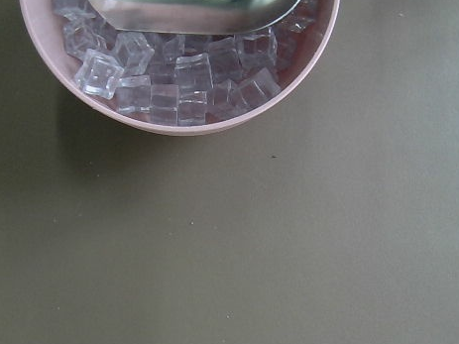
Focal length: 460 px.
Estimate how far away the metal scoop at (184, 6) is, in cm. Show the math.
Real size ≈ 12.9 cm
Edge pixels: (93, 6), (294, 6)
Apparent size = 294 - 93 = 201 px
Distance = focal length * real size / apparent size = 460 * 12.9 / 201 = 29.5 cm
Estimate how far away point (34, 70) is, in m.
0.369
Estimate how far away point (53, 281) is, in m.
0.355
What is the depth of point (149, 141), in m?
0.367
